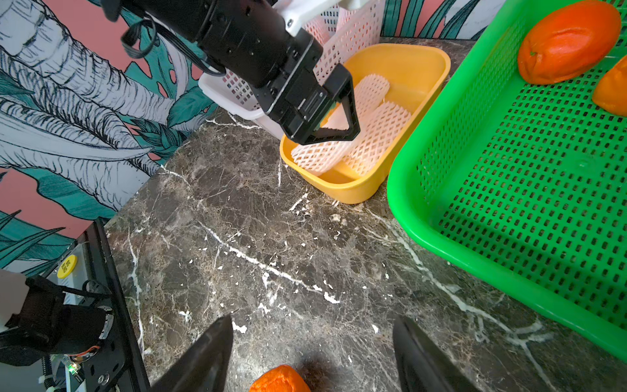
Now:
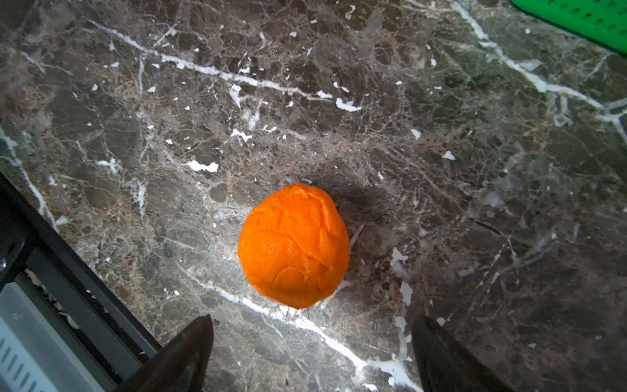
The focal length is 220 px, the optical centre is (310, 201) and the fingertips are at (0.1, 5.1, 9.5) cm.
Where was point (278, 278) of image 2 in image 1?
out of view
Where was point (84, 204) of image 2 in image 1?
[163, 341]
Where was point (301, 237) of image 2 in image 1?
out of view
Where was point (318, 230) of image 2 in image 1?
out of view
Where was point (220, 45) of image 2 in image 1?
[262, 245]
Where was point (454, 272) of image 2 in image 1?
out of view
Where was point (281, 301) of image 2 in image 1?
out of view
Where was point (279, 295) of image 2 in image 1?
out of view
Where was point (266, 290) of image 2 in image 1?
out of view
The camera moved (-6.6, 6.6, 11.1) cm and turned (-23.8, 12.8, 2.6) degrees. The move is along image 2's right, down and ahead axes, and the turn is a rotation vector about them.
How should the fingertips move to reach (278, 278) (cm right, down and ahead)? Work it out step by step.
In image 1: out of view, so can't triangulate
Estimated depth ≈ 11.3 cm
Right of the camera ≈ -1.7 cm
Down from the camera ≈ 3.7 cm
Offset = (right, down, depth) - fingertips = (-1.7, 3.7, 11.3) - (0.1, 5.1, 9.5) = (-1.8, -1.4, 1.8) cm
Between the fingers? no
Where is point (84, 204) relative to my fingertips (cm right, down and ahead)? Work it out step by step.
In image 1: (163, 341)
Lens distortion: small, but non-square pixels can throw off triangulation
Estimated depth ≈ 21.6 cm
Right of the camera = (x - centre x) × depth / focal length = (84 - 310) × 21.6 / 220 = -22.2 cm
Down from the camera = (y - centre y) × depth / focal length = (204 - 201) × 21.6 / 220 = 0.3 cm
Offset = (right, down, depth) - fingertips = (-22.2, 0.3, 21.6) - (0.1, 5.1, 9.5) = (-22.3, -4.8, 12.1) cm
Between the fingers? no
